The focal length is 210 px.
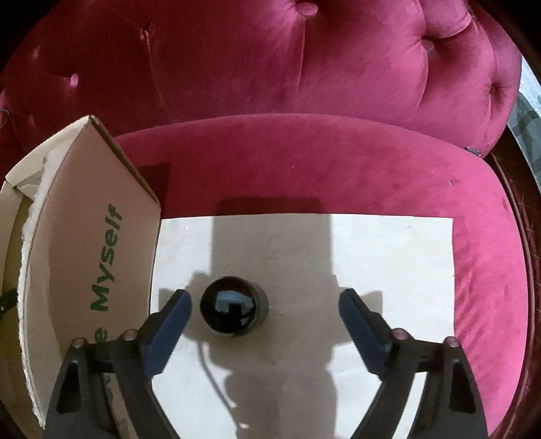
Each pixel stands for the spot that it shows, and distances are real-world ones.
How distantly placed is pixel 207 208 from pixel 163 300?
86 mm

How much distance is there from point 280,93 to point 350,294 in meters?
0.238

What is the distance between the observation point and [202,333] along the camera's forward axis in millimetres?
136

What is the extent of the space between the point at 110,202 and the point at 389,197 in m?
0.225

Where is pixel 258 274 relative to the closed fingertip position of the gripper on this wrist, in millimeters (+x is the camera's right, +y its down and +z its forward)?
(-7, -6, 21)

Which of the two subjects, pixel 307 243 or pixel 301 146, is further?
pixel 301 146

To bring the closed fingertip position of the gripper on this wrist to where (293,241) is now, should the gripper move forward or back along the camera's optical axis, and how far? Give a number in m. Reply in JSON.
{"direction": "forward", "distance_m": 0.027}

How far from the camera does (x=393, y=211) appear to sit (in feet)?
0.544

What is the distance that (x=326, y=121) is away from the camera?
224mm

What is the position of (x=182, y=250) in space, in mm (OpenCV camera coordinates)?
(-69, 15, 160)

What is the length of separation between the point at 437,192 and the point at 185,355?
0.293 metres

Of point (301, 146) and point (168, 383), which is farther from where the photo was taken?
point (301, 146)

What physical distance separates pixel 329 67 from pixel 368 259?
22.0 centimetres

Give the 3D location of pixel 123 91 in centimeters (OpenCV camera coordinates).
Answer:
(-20.0, -19.7, 18.6)

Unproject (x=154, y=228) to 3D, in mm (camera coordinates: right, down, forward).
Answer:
(-95, -3, 157)

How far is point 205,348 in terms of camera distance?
0.432ft

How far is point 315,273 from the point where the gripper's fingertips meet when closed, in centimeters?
3.9

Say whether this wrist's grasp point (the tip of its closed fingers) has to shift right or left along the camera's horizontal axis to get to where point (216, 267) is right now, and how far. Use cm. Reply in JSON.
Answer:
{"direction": "left", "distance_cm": 4.0}

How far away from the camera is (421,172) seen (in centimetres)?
18.5

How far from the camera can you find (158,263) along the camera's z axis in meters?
0.157

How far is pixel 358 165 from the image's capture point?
0.189 meters

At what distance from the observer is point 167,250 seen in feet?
0.528

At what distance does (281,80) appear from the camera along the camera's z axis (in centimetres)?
20.1

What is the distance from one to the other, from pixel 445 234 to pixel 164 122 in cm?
37.5

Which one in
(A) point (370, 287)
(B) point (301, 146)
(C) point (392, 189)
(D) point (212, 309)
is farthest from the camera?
(B) point (301, 146)

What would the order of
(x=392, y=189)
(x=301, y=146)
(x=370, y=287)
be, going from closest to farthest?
(x=370, y=287) < (x=392, y=189) < (x=301, y=146)

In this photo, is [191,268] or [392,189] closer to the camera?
[191,268]
